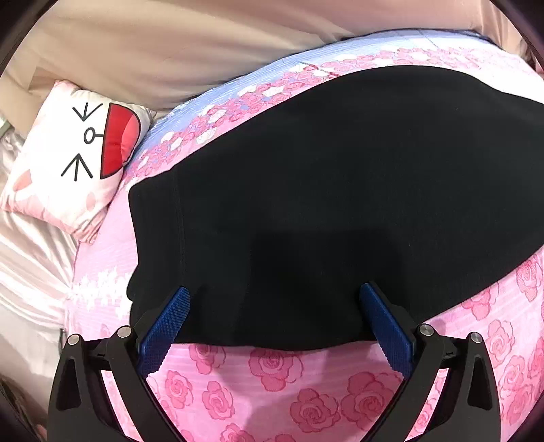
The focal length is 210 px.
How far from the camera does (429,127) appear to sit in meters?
0.116

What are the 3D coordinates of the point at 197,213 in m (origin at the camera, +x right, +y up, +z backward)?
(-0.061, 0.012, -0.162)

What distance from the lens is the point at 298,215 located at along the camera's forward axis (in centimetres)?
13.5

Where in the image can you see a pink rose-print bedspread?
[289, 391]

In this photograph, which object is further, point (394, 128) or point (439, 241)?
point (394, 128)

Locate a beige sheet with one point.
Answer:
(170, 44)

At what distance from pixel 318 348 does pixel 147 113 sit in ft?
1.913

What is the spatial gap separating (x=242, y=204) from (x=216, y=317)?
0.082 meters

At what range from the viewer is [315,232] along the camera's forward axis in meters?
0.128

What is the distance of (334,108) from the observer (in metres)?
0.151

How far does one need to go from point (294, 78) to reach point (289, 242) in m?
0.293

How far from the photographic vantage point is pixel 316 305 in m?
0.112

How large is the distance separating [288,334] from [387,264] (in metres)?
0.070

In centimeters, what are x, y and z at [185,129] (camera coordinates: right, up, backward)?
(-16.5, 18.4, -34.0)

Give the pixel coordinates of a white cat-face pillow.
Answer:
[79, 153]

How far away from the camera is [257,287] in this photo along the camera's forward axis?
12.8 cm

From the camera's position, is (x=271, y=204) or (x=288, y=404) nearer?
(x=288, y=404)

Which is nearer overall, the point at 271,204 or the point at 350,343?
the point at 350,343

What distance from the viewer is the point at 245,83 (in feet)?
1.113

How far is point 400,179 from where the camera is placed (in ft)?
0.385
